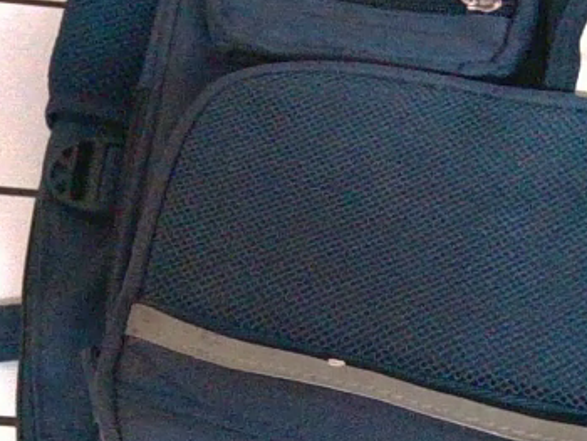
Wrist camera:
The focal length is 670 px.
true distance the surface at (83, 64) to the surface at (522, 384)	0.204 meters.
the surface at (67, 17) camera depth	0.276 meters.
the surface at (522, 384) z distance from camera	0.182 meters.
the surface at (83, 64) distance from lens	0.270 meters.
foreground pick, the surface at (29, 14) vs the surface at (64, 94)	The surface at (64, 94).
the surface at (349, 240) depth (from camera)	0.199 meters.
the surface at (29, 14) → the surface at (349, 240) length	0.218 meters.
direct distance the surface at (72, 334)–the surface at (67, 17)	0.132 meters.
